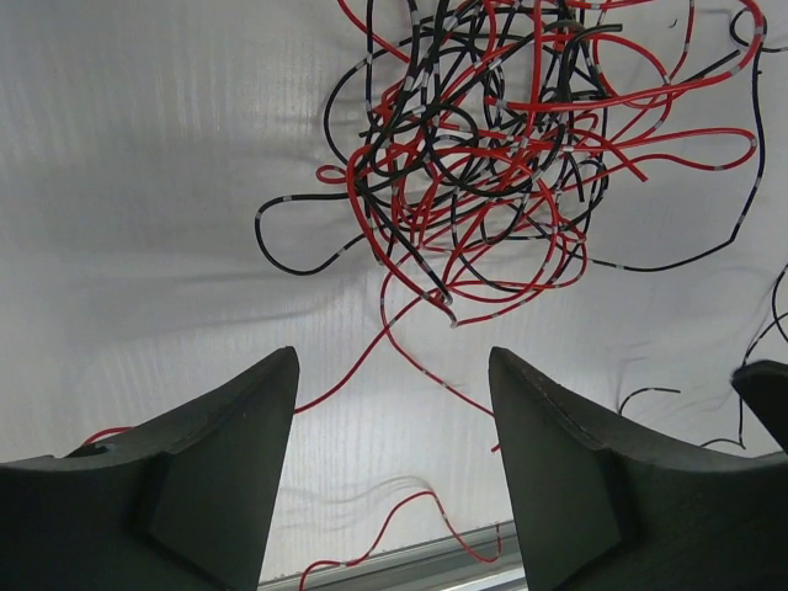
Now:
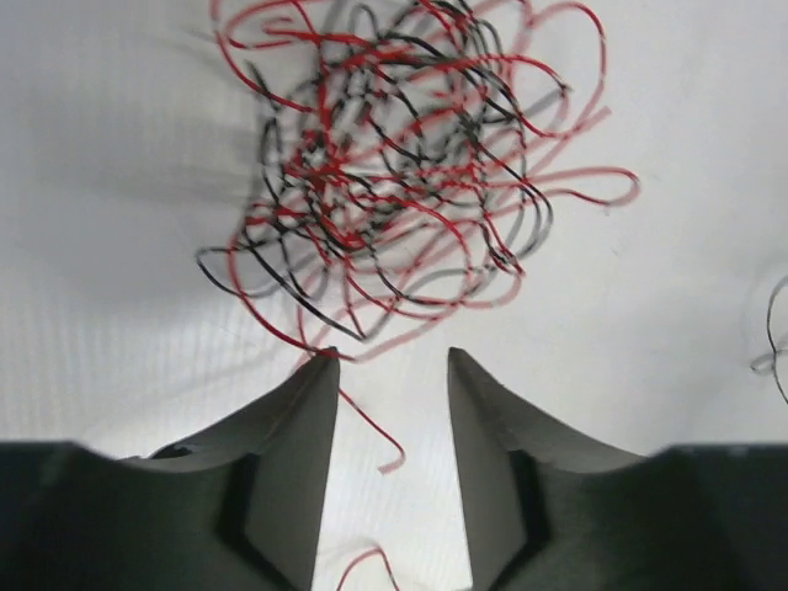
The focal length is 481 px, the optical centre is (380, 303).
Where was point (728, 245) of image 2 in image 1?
out of view
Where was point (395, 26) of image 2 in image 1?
out of view
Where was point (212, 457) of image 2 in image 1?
on the gripper
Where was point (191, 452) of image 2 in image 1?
on the gripper
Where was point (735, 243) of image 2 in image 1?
out of view
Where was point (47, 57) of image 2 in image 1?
out of view
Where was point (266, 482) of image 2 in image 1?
on the gripper
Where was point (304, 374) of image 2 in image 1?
on the gripper
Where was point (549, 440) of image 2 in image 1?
on the gripper
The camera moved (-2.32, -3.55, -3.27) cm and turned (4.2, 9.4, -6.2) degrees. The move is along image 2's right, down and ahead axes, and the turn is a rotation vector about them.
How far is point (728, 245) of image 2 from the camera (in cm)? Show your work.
Same point in image 1: out of view, so can't triangulate
Depth by eye ≈ 28.6 cm
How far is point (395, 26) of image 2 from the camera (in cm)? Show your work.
Same point in image 1: out of view, so can't triangulate
Depth by eye ≈ 16.5 cm
